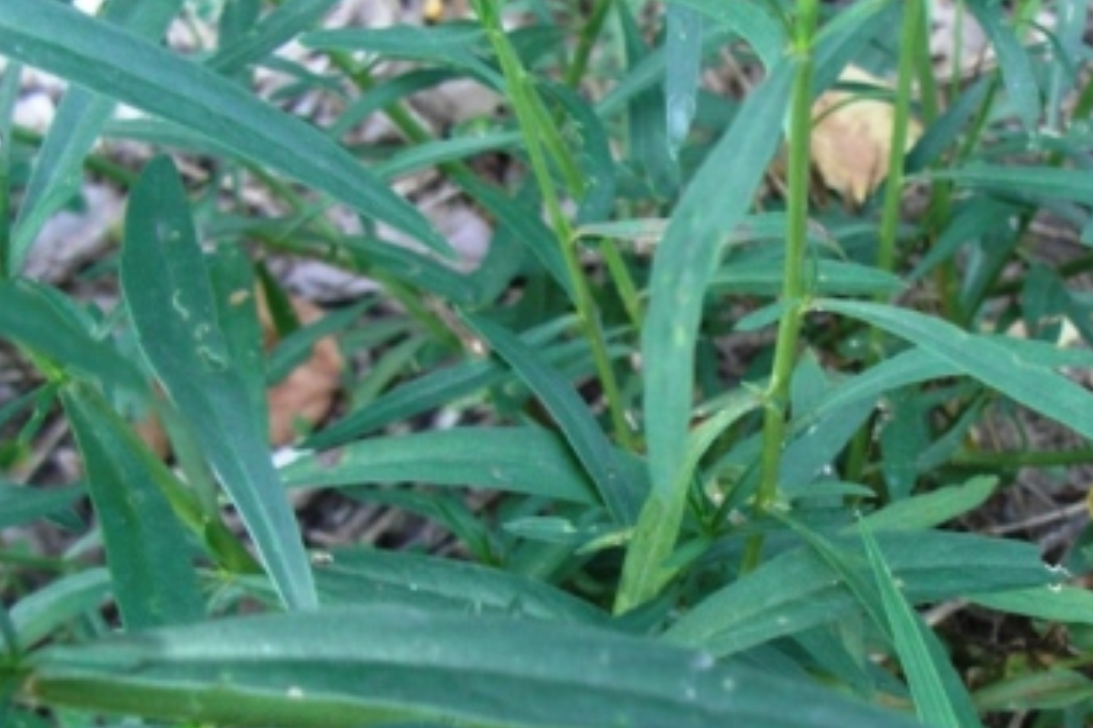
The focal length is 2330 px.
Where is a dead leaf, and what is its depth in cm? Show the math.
Location: (857, 136)
Edge pixels: (851, 200), (863, 72)
Span in the image = √((863 − 851)² + (200 − 72)²) = 129 px
Physical span ≈ 2.7 cm
Depth = focal length × physical span / span in the image = 2330 × 2.7 / 129 = 48.8 cm
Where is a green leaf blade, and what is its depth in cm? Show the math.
Location: (206, 370)
Edge pixels: (136, 184), (299, 607)
Span in the image = √((299 − 136)² + (607 − 184)²) = 453 px
Physical span ≈ 5.3 cm
Depth = focal length × physical span / span in the image = 2330 × 5.3 / 453 = 27.3 cm
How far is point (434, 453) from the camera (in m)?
0.32
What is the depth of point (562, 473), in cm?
32.3
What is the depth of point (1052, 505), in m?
0.44
